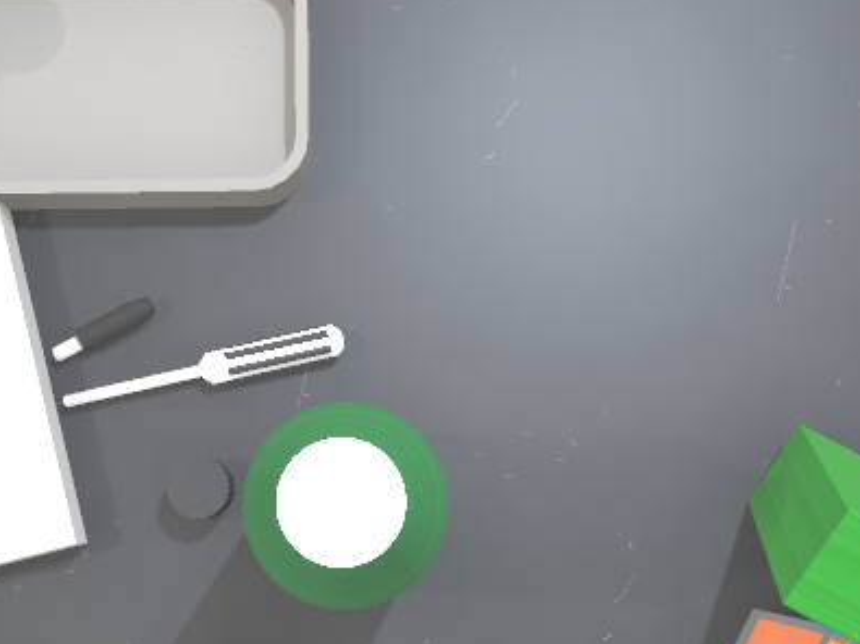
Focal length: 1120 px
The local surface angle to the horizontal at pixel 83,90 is 0°.
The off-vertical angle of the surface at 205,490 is 90°.
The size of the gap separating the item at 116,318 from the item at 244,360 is 13 millimeters.
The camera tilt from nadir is 11°.
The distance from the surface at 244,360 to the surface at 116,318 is 50 millimeters.
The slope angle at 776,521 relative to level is 90°.
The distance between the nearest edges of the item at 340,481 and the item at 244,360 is 27 millimeters.
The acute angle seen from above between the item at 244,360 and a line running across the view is 13°.
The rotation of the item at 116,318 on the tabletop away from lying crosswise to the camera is 29°.
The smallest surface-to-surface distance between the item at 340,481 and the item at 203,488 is 15 millimeters.
